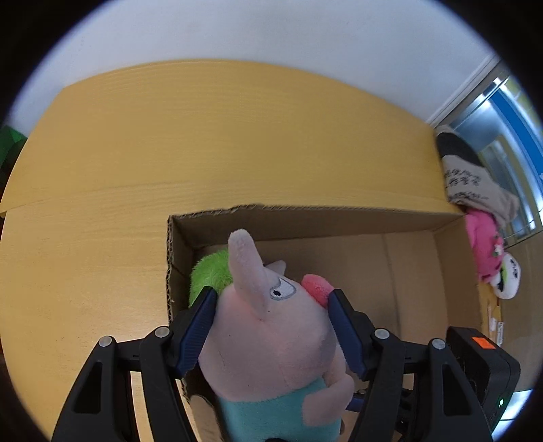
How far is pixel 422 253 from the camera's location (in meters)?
0.288

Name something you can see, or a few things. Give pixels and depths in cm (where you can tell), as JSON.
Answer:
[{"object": "white round toy", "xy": [509, 279]}, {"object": "bright pink plush toy", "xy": [485, 248]}, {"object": "fuzzy green plush", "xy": [210, 272]}, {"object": "pink pig plush", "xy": [272, 340], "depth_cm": 9.1}, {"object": "open cardboard box", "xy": [305, 217], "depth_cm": 18.2}, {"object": "yellow wooden table", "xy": [170, 136], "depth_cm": 24.0}]

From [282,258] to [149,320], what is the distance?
0.496 ft

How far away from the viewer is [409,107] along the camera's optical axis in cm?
53.8

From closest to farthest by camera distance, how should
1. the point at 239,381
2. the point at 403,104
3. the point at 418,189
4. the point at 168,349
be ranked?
the point at 168,349 < the point at 239,381 < the point at 418,189 < the point at 403,104

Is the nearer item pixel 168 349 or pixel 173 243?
pixel 168 349

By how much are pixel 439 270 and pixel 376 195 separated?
19.2 cm

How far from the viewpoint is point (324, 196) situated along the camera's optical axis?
270mm

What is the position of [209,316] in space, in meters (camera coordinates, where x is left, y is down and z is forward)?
(0.033, 0.042, 0.101)

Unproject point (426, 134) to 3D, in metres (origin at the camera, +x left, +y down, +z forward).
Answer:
(-0.532, -0.351, 0.513)

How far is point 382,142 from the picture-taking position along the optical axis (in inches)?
14.76

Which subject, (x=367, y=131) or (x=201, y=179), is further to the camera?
(x=367, y=131)

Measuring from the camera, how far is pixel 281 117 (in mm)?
308

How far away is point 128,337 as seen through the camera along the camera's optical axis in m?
0.151

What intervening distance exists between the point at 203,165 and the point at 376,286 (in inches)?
10.43

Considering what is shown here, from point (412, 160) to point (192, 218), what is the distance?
49.4 cm

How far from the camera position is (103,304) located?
15.1 centimetres

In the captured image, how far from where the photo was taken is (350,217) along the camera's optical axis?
196mm
